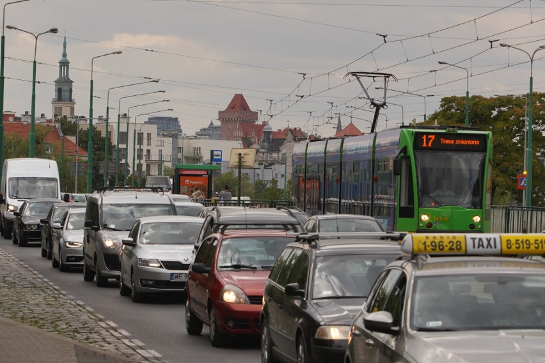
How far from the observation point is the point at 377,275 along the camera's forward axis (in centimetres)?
1046

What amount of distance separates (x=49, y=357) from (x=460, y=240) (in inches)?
209

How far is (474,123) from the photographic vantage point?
78.9m

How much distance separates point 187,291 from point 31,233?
78.5 ft

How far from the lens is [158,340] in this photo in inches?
550

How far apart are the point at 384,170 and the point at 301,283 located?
17.5m

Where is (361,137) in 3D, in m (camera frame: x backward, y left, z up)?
(-30.81, -2.47, 1.23)

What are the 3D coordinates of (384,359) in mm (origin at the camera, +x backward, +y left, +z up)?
(-7004, -707, -1122)

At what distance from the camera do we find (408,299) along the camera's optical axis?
698cm

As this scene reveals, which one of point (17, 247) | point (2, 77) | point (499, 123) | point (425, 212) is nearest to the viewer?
point (425, 212)

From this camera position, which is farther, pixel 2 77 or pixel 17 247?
pixel 2 77

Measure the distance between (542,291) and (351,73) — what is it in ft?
98.3

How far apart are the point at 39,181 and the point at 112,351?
112 ft

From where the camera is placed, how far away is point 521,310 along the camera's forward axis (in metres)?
6.82

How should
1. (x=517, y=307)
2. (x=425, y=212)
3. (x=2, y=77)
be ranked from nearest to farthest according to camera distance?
(x=517, y=307), (x=425, y=212), (x=2, y=77)

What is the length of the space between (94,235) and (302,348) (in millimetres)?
13571

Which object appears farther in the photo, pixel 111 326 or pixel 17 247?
pixel 17 247

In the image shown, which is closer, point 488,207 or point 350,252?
point 350,252

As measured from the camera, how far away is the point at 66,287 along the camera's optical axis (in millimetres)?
21969

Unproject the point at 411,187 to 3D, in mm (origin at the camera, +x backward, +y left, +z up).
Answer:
(-25203, -3152, -138)

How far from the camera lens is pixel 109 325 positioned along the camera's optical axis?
1530 cm

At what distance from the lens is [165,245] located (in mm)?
19422

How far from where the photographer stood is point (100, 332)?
47.2 feet
